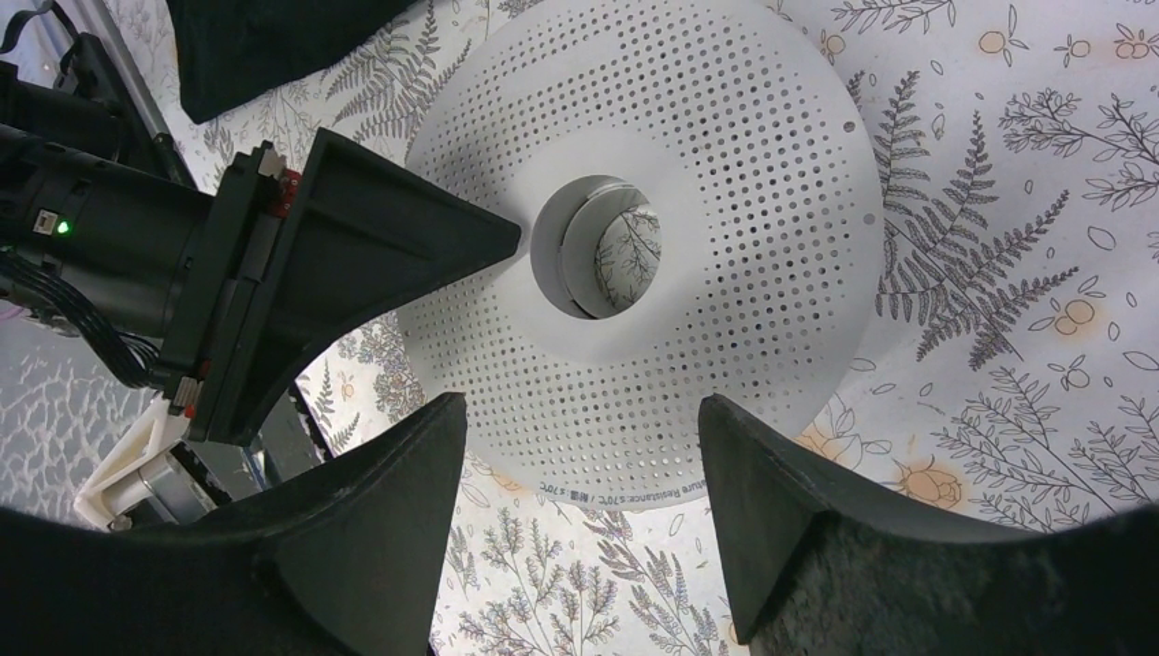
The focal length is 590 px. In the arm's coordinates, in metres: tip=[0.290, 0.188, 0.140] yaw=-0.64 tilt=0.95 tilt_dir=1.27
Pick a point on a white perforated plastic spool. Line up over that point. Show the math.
White perforated plastic spool: at (678, 96)
Spot straight below the gripper: (668, 385)
Error right in the image ≈ 0.006 m
Error up in the image ≈ 0.103 m
Image right, in the arm's axes = (cos(yaw), sin(yaw)) = (cos(-0.64), sin(-0.64)) = (0.802, -0.597)
Image up, in the arm's axes = (-sin(yaw), cos(yaw)) = (0.597, 0.802)
Move = error right · image right + error up · image up = 0.006 · (0.802, -0.597) + 0.103 · (0.597, 0.802) = (0.066, 0.079) m
Target = tip + move = (0.290, 0.188) + (0.066, 0.079) = (0.356, 0.267) m
Length of the move = √(0.066² + 0.079²) = 0.103 m
Lined up before moving (within 0.02 m)? 0.103 ≥ 0.02, so no
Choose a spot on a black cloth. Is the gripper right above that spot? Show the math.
Black cloth: at (254, 44)
Spot straight below the gripper: (668, 385)
Error right in the image ≈ -0.284 m
Error up in the image ≈ 0.205 m
Image right, in the arm's axes = (cos(yaw), sin(yaw)) = (cos(-0.64), sin(-0.64)) = (0.802, -0.597)
Image up, in the arm's axes = (-sin(yaw), cos(yaw)) = (0.597, 0.802)
Move = error right · image right + error up · image up = -0.284 · (0.802, -0.597) + 0.205 · (0.597, 0.802) = (-0.105, 0.334) m
Target = tip + move = (0.290, 0.188) + (-0.105, 0.334) = (0.185, 0.522) m
Length of the move = √((-0.105)² + 0.334²) = 0.350 m
Lined up (within 0.02 m)? 0.350 ≥ 0.02, so no
